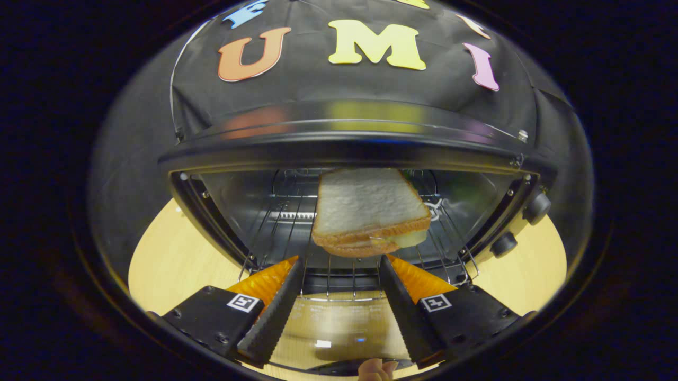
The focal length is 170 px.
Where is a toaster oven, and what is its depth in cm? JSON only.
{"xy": [349, 143], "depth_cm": 6.1}
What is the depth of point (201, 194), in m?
0.09
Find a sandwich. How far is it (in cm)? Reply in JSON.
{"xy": [368, 211], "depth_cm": 14.9}
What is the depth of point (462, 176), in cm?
16.6
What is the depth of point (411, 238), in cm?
13.8
